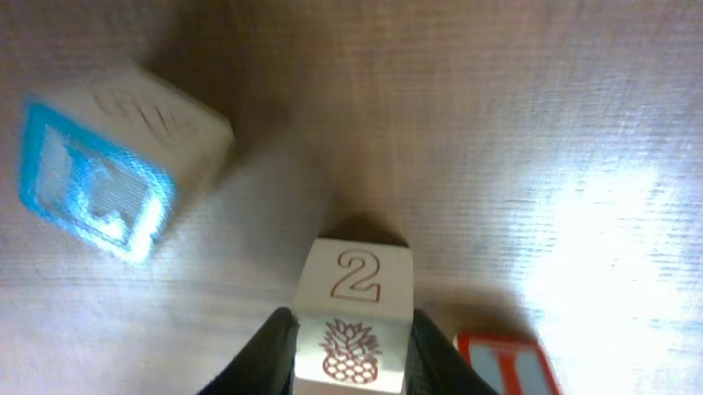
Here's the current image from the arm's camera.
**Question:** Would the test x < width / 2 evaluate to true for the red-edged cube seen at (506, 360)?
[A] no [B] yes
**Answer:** [A]

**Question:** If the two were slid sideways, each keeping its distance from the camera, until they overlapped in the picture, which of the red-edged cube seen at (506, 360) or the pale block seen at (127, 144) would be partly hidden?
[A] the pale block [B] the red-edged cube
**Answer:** [B]

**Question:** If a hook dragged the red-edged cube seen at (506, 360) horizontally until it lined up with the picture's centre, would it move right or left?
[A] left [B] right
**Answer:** [A]

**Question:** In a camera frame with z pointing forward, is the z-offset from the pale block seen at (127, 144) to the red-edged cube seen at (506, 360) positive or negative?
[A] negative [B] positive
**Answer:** [B]

